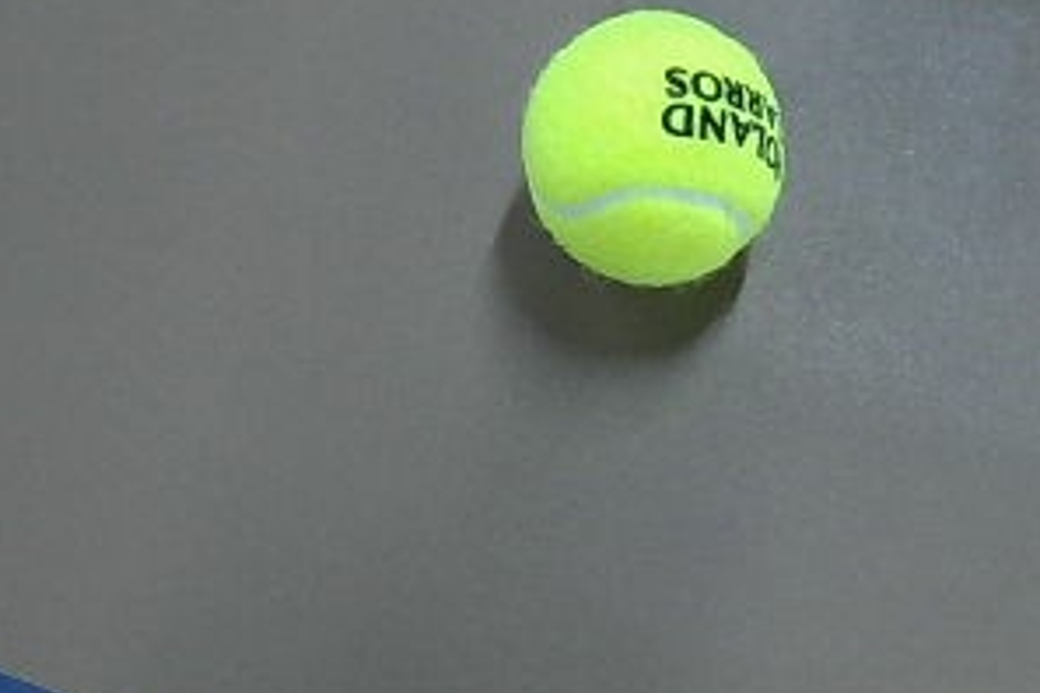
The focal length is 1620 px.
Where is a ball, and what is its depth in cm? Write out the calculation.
Position in the image: (649, 120)
Edges: (653, 12), (653, 285)
Size in pixels = 285 - 12 = 273 px
True size ≈ 6.7 cm
Depth = focal length · true size / size in pixels = 1620 · 6.7 / 273 = 39.8 cm
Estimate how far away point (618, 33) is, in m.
0.401
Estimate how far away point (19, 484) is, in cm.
43.3
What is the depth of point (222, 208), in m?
0.449
